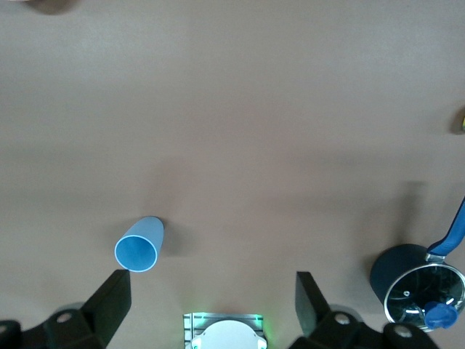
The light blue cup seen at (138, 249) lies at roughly 565 mm from the camera.
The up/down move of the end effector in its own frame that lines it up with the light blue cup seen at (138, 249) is 134 mm down.
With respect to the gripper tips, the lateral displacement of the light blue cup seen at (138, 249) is 179 mm left.
